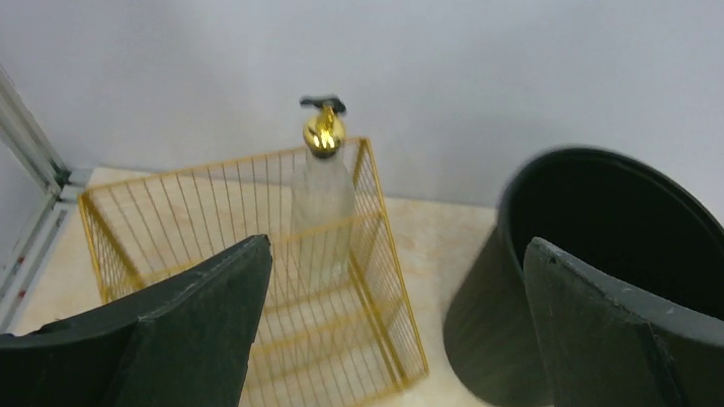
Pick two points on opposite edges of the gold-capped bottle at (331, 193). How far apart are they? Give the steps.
Actual size ≈ 6.0 cm
Opposite edges: (292, 193), (354, 193)
Apparent size = 354 - 292 = 62 px
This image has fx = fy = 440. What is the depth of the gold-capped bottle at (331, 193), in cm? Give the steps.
Distance from the camera = focal length · actual size / apparent size = 440 · 6.0 / 62 = 42.6 cm
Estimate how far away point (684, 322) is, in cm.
7.8
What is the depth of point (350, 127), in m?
0.586
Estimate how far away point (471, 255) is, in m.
0.670
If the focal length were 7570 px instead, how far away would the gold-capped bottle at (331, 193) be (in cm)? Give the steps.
Distance from the camera = focal length · actual size / apparent size = 7570 · 6.0 / 62 = 732.6 cm
